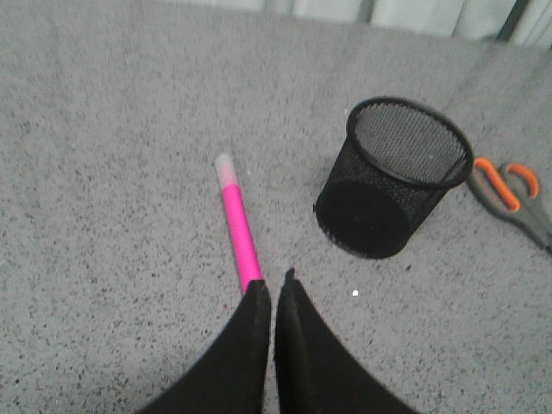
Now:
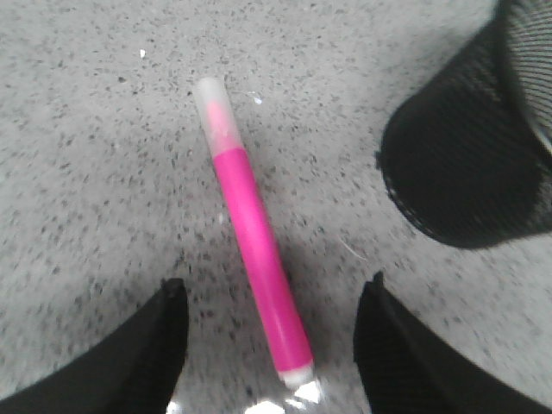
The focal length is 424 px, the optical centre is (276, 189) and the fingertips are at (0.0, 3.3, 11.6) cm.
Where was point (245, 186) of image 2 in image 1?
[237, 202]
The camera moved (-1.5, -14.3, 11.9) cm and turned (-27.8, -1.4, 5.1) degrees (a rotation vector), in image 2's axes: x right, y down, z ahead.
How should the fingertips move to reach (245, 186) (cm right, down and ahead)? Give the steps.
Match in image 1: (237, 202)
Lens distortion: small
Corrected for the turn = (237, 202) rotated by (27.8, 1.4, -5.1) degrees = (235, -14)
Parallax in y = -14 - 186 = -200 px
Pixels from centre = -14 - 189 = -203 px
Depth = (focal length * move down - pixels from centre * move ahead) / parallax = (424 * (-14.3) - (-203) * 11.9) / (-200) = (-6063.2 - (-2415.7)) / (-200) = -3647.5 / (-200) = 18.2 cm
Right of the camera = (x - centre x) * depth / focal length = (245 - 276) * 18.2 / 424 = -1.3 cm
Down from the camera = (y - centre y) * depth / focal length = (186 - 189) * 18.2 / 424 = -0.1 cm
From the fingertips = (right, down, depth) - fingertips = (-1.3, -0.1, 18.2) - (0.0, 3.3, 11.6) = (-1.3, -3.4, 6.6) cm
Between the fingers? no
